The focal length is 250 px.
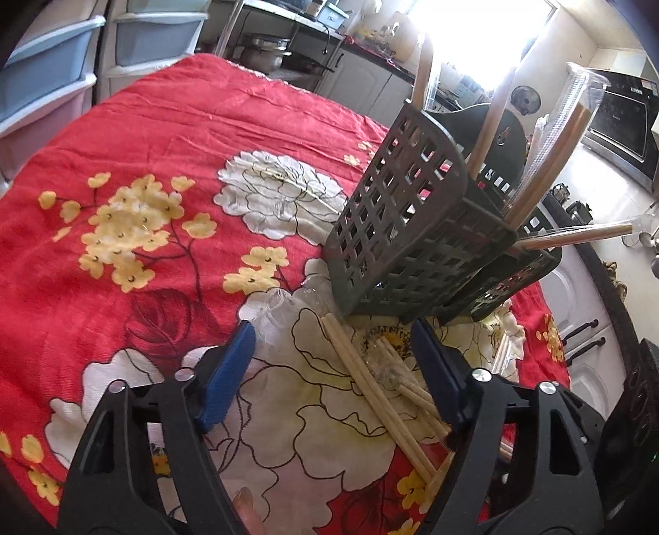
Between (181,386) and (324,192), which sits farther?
(324,192)

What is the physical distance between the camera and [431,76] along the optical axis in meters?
0.101

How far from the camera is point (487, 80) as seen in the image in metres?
1.486

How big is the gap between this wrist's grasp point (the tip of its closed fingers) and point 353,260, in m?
0.044

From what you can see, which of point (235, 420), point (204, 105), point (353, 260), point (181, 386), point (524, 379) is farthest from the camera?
point (204, 105)

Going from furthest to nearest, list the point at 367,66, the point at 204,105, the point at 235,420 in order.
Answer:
the point at 367,66, the point at 204,105, the point at 235,420

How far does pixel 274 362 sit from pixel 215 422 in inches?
2.22

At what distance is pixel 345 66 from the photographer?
1.405m

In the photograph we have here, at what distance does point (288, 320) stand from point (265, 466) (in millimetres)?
79

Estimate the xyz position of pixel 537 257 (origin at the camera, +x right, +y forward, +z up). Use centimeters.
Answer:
(14.7, 13.4, 0.4)

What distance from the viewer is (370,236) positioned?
0.466ft

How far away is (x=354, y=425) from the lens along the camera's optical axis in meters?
0.116

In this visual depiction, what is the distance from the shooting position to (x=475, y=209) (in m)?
0.093

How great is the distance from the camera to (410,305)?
16.4 cm

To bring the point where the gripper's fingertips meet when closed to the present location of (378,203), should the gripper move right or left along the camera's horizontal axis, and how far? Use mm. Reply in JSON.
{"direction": "right", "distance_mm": 27}

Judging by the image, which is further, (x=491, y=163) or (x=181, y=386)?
(x=491, y=163)

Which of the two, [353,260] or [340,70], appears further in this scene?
[340,70]

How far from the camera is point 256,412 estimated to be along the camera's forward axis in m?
0.100

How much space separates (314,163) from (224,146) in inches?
3.63

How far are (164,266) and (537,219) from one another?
0.302 meters

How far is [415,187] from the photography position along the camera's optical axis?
108mm

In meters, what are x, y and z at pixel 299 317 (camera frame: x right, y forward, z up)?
(-0.016, 0.138, -0.030)

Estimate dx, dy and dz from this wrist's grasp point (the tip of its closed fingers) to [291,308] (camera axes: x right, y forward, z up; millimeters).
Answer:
(-20, 8, 10)

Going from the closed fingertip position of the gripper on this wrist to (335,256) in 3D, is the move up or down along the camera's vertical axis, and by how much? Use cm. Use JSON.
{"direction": "up", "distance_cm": 3.9}

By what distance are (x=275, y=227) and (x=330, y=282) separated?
0.179 feet

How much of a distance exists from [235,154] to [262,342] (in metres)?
0.168

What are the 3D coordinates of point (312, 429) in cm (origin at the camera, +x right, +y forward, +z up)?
(-0.8, 10.7, -8.3)
